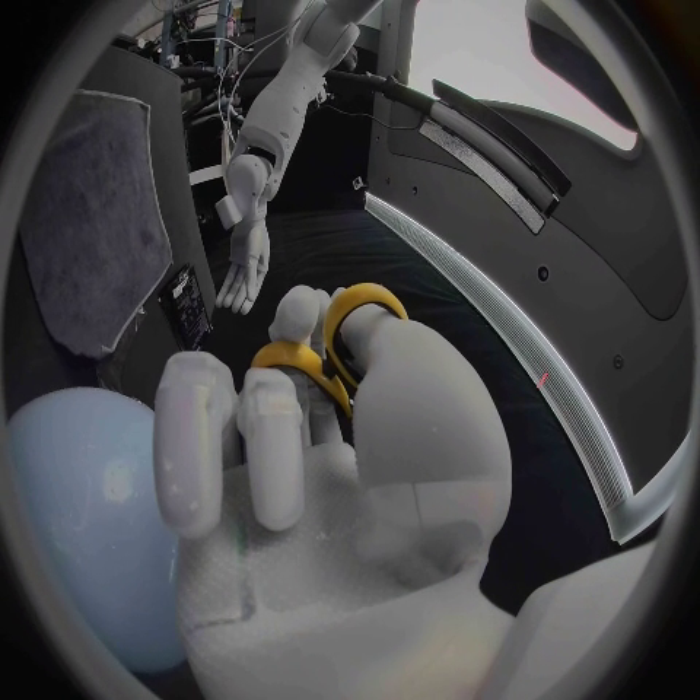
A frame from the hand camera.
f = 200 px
Please determine whether pixel (321, 225) is closer to the camera than pixel (468, 257).
Answer: No.
Please determine whether pixel (414, 210) is closer to the camera than pixel (516, 323).
Answer: No.
Please determine whether pixel (352, 229) is closer to the camera than pixel (476, 168).
Answer: No.
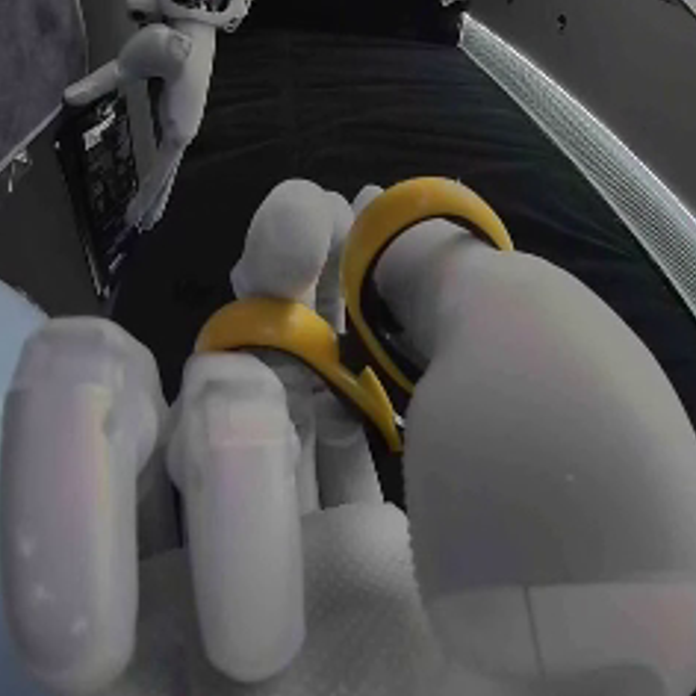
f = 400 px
Please determine whether pixel (685, 290) is closer to the camera than pixel (488, 19).
Answer: Yes.
Please determine whether pixel (196, 181) is closer to the camera than pixel (541, 196).
Answer: Yes.
Please determine whether pixel (308, 125) is closer to the camera than pixel (429, 36).
Answer: Yes.
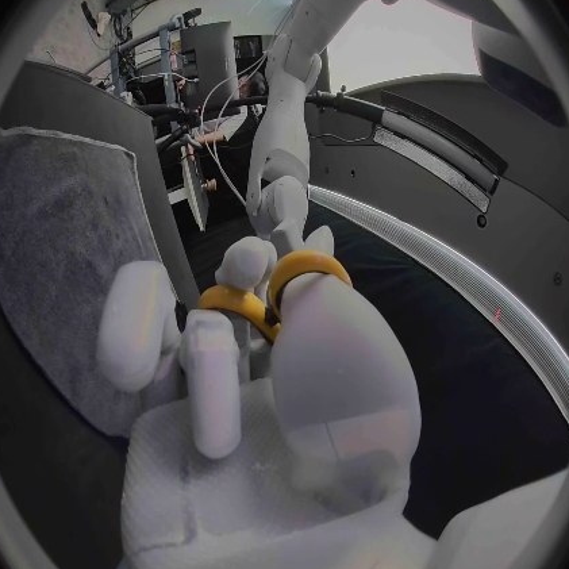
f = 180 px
Please determine whether pixel (149, 241) is closer to the camera than pixel (388, 138).
Answer: Yes.
Please determine whether pixel (242, 154) is closer to the camera than pixel (118, 248).
Answer: No.
Please determine whether pixel (179, 272) is closer to the camera than pixel (396, 233).
Answer: Yes.
